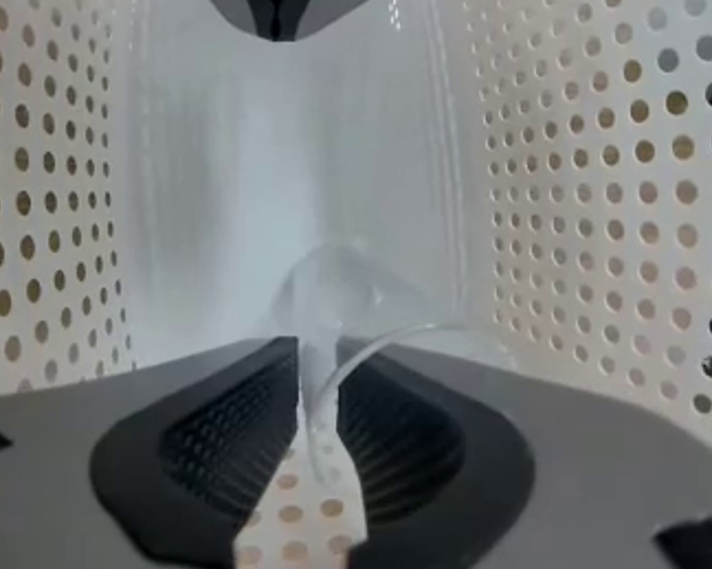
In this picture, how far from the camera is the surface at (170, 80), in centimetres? 14.7 centimetres
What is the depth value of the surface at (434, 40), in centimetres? 17.9 centimetres
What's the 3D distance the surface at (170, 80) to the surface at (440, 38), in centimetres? 17.9 centimetres
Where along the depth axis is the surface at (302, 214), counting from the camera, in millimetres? 190 millimetres
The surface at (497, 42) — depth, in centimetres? 15.3 centimetres
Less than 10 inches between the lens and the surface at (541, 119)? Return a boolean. true
